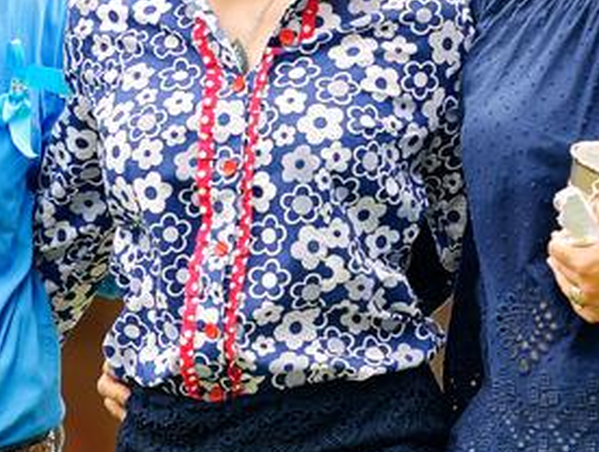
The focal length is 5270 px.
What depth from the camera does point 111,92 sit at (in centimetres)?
868

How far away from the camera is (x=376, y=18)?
8503mm

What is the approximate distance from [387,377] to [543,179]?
1.88ft

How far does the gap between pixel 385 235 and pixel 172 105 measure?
0.40 metres

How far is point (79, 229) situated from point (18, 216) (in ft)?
0.35

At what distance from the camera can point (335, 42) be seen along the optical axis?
8.49m

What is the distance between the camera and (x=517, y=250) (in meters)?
8.04

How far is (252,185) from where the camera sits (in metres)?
8.30

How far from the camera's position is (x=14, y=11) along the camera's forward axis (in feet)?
30.1

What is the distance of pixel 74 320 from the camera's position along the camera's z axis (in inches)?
371

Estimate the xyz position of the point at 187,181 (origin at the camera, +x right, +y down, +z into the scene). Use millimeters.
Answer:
(-177, -71, 8357)

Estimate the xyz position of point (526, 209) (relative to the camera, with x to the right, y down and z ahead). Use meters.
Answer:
(0.34, -0.02, 7.99)

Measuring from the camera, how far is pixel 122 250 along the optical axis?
8.68m

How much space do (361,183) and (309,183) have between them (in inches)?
3.5

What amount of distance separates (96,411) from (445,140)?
11.3 metres

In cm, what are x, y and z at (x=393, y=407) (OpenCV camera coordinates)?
(15, 29, 834)

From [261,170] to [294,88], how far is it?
0.56 ft

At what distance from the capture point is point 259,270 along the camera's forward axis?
27.1 ft
